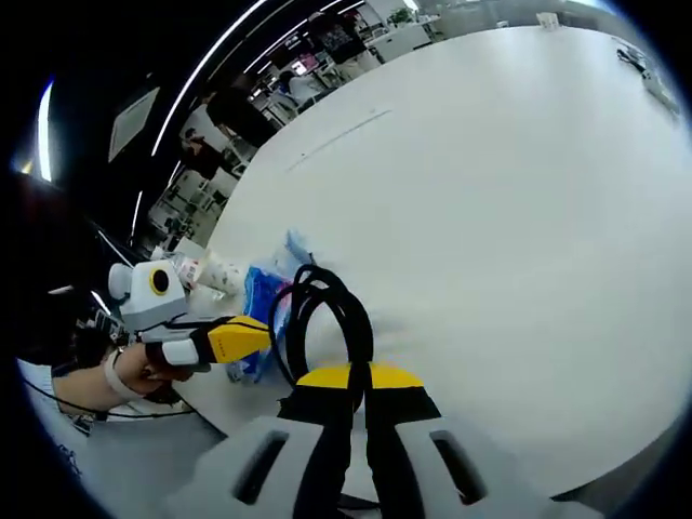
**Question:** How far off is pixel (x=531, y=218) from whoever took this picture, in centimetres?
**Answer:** 14.7 cm.

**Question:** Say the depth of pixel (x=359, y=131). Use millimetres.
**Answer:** 401 mm.

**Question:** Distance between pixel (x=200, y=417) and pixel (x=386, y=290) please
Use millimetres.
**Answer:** 444 mm.

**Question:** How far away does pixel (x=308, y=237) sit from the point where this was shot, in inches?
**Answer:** 12.4 in.

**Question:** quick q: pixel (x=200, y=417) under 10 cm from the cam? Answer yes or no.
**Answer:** No.

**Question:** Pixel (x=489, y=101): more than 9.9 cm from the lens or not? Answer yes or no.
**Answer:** Yes.

